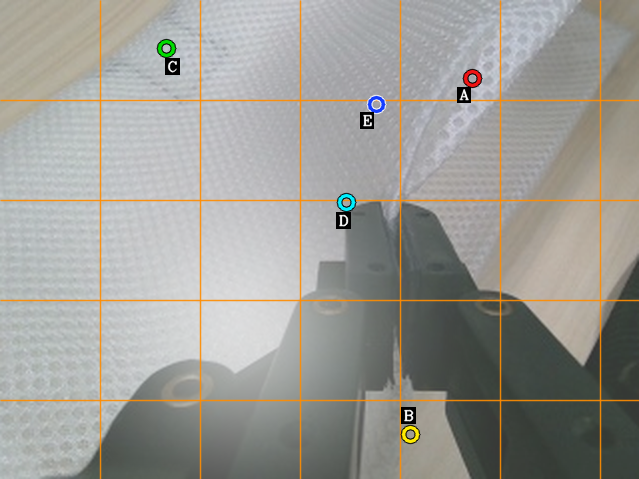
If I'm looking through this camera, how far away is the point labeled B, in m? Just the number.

0.16

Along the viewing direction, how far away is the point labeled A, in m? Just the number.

0.11

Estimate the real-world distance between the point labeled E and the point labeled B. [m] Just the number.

0.12

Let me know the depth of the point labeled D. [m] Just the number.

0.16

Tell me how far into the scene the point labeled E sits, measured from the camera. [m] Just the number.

0.16

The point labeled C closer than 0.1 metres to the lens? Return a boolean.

false

